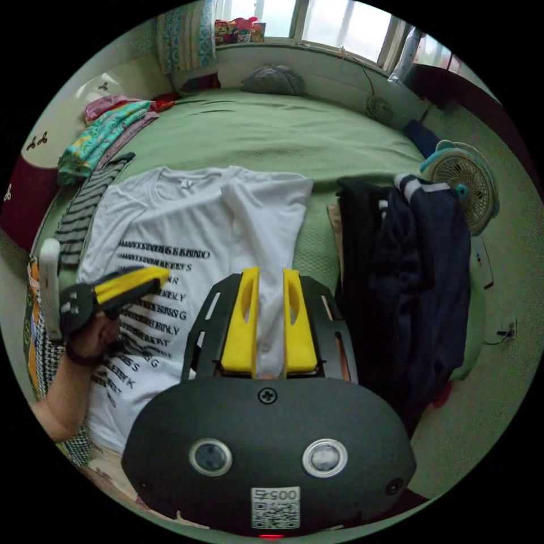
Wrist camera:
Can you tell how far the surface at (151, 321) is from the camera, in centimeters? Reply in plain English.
The distance between the lens and the surface at (151, 321) is 21 cm.

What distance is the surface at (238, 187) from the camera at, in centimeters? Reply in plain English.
From the lens, the surface at (238, 187) is about 27 cm away.

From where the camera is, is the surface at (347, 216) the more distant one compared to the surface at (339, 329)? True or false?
True

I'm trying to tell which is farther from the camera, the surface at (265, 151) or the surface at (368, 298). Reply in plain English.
Comparing the surface at (265, 151) with the surface at (368, 298), the object at greater depth is the surface at (265, 151).

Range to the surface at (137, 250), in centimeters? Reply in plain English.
The distance between the lens and the surface at (137, 250) is 24 cm.

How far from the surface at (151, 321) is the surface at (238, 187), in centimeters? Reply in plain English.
In the real scene, the surface at (238, 187) and the surface at (151, 321) are separated by 28 cm, point to point.

